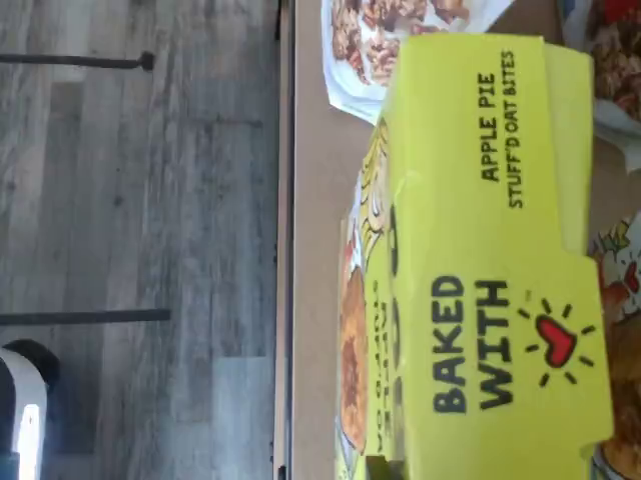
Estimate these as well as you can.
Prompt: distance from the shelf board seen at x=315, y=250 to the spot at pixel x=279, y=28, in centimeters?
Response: 90.7 centimeters.

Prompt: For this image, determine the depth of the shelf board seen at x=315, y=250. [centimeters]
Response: 29.1 centimeters.

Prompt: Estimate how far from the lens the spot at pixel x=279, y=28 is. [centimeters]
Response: 109.9 centimeters.

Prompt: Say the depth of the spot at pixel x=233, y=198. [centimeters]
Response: 106.0 centimeters.

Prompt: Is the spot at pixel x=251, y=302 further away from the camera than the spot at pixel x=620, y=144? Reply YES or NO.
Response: YES.

